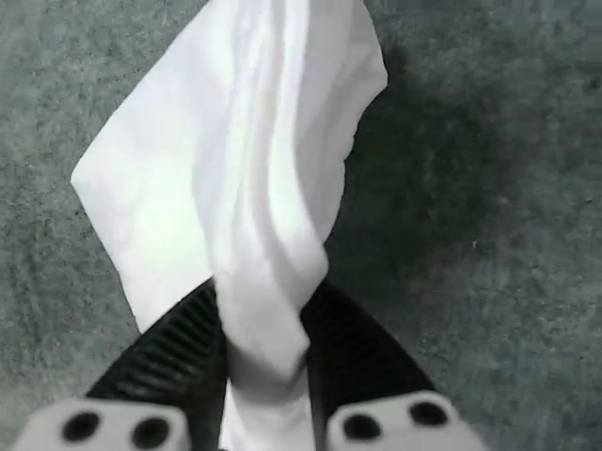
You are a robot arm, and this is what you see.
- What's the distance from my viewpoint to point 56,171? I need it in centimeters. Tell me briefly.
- From where the picture was taken, point 56,171 is about 24.9 centimeters away.
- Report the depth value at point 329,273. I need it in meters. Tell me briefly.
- Point 329,273 is at a depth of 0.203 meters.
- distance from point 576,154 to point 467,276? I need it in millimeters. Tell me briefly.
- The actual distance between point 576,154 and point 467,276 is close to 63 millimeters.
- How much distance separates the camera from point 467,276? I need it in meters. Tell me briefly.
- In camera coordinates, point 467,276 has a depth of 0.185 meters.
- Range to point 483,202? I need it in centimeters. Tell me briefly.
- Measured from the camera, point 483,202 is 17.8 centimeters away.
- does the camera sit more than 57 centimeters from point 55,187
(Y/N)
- N
